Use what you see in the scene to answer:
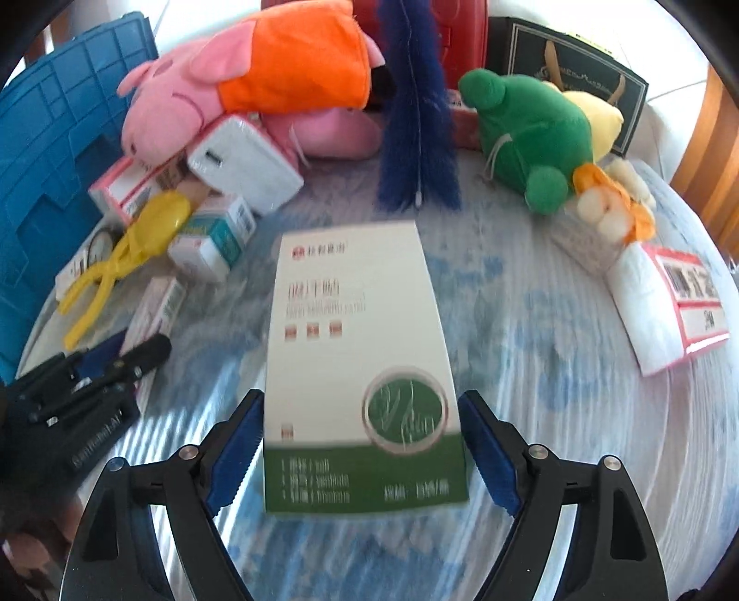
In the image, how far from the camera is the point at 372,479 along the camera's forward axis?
7.6 cm

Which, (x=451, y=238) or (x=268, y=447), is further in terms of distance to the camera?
(x=451, y=238)

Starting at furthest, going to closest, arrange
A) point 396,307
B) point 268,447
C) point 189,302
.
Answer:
point 189,302 > point 396,307 > point 268,447

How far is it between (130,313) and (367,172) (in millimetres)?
230

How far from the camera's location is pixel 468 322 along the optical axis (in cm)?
14.7

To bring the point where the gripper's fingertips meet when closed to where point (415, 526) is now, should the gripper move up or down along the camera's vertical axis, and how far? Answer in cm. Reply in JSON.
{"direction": "down", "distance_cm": 5.5}

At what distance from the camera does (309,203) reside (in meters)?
0.208

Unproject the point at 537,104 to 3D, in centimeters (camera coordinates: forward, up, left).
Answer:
(14.3, 16.2, -13.3)

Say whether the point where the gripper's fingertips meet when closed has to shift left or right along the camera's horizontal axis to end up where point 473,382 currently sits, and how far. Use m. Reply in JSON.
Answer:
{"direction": "right", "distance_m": 0.052}

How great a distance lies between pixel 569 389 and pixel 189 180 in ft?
1.076

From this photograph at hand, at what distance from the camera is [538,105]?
0.143 meters

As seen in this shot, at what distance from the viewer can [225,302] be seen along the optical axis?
16.5cm

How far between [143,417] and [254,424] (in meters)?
0.108

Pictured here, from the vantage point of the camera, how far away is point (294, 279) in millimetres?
115

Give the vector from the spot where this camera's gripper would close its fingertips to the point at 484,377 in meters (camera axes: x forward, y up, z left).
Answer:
(0.001, 0.005, -0.059)

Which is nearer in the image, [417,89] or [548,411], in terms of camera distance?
[548,411]

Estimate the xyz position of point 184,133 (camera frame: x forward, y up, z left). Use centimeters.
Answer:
(12.8, 11.7, 11.5)

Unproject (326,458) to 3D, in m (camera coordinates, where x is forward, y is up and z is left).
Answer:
(0.080, -0.044, 0.012)

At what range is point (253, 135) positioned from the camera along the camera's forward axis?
155 millimetres

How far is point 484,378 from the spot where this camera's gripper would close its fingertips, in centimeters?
5.9

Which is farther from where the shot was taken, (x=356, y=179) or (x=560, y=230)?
(x=356, y=179)

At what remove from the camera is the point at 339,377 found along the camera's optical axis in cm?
9.3

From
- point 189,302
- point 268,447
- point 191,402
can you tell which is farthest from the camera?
point 189,302

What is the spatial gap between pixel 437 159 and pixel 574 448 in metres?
0.211

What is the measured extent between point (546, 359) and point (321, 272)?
126 millimetres

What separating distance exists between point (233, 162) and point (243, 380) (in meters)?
0.144

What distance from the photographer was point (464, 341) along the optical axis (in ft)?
0.465
